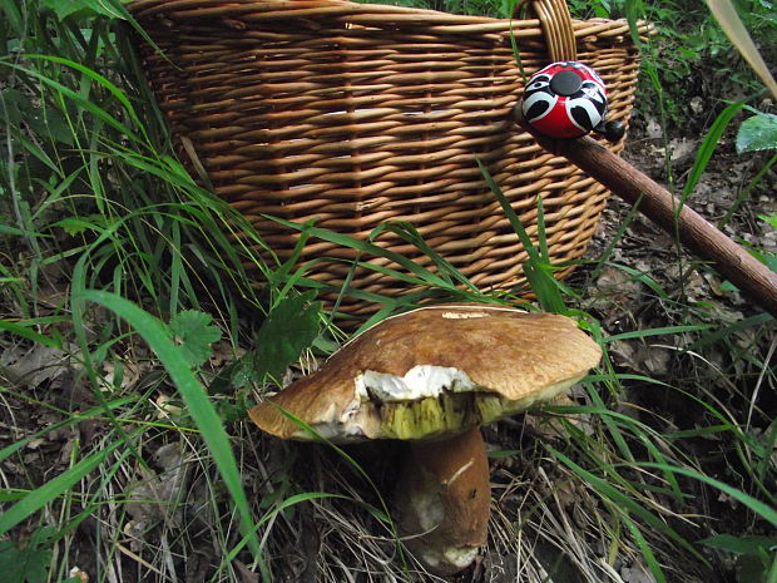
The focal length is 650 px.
Question: Not the pixel distance, the real one: how far is the green grass blade at x=191, y=400 from the mushroom cap at x=432, y=375, in centimetres?
Answer: 10.7 centimetres.

Question: Not the pixel distance, the real one: how far is the mushroom stem at x=445, y=500 from the ladybug ornament at x=568, y=103, in centimetres?
Answer: 25.2 centimetres.

Question: Check whether the width of the ladybug ornament at x=568, y=103 is under 3 centimetres. Answer yes or no.
Answer: No.

